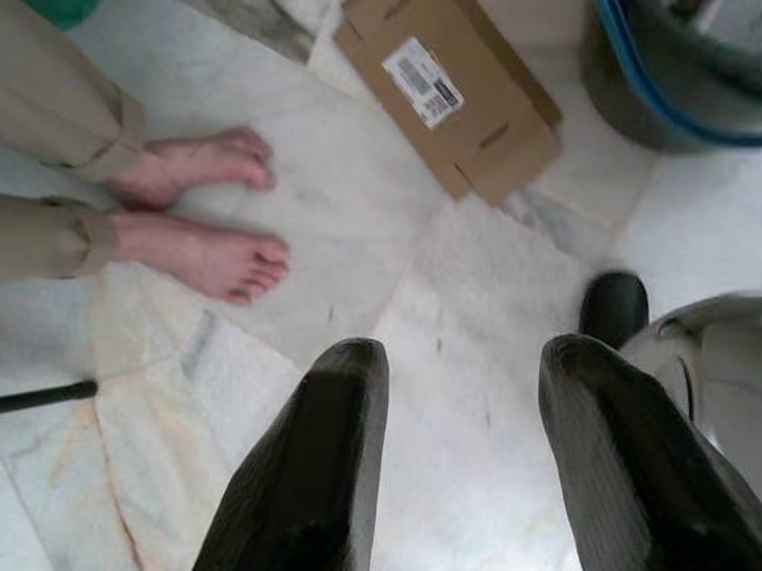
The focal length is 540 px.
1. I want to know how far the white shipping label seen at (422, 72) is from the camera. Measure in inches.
23.9 in
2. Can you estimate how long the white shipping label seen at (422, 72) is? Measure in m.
0.095 m
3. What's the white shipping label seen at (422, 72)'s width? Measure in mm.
50 mm
